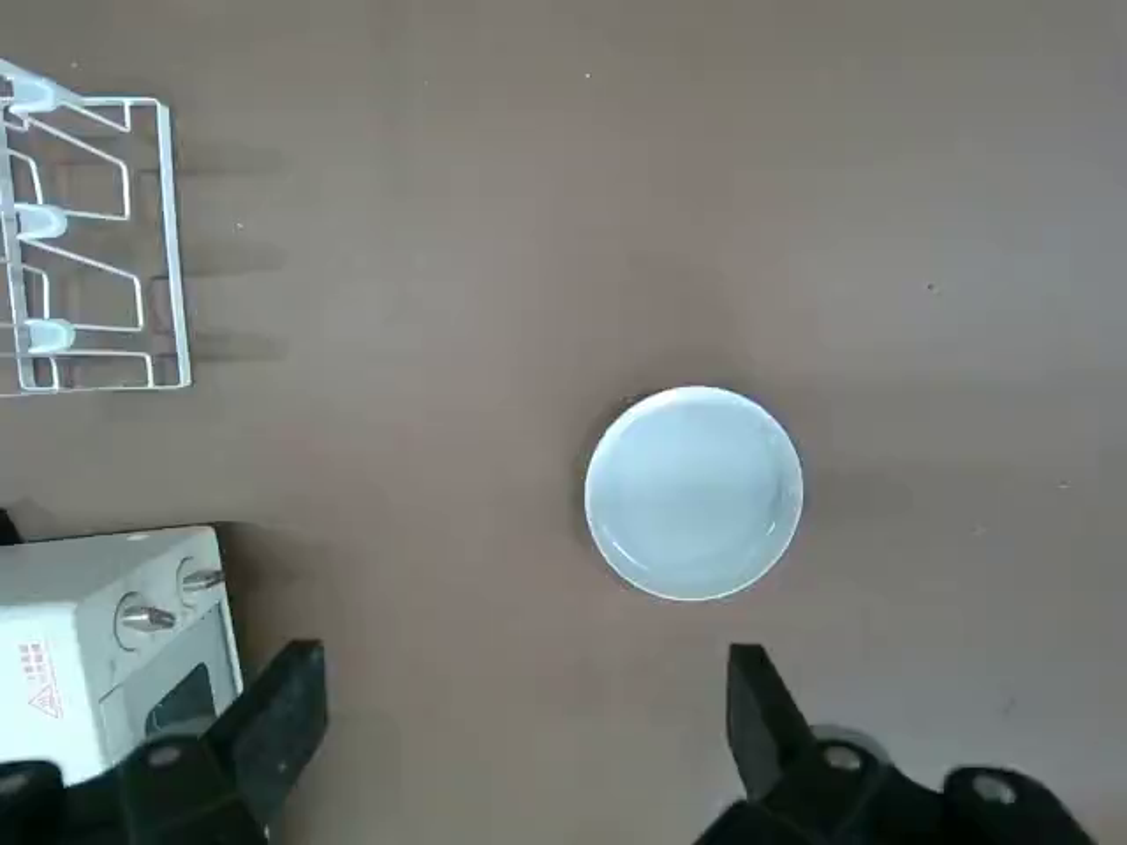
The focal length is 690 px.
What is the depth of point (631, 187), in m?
0.564
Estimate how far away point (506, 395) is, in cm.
58.4
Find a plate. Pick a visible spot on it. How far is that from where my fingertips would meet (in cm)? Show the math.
Where the fingertips would meet: pixel (530, 653), depth ≈ 15.6 cm
Plate: pixel (694, 474), depth ≈ 59.0 cm
Forward = object depth - fingertip depth = 59.0 - 15.6 = 43.4 cm
Right of the fingertips ≈ 11.9 cm
Down from the fingertips ≈ -1.4 cm
Total distance = √(forward² + right² + down²) = √(43.4² + 11.9² + (-1.4)²) = 45.0 cm
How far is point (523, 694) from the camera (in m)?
0.618
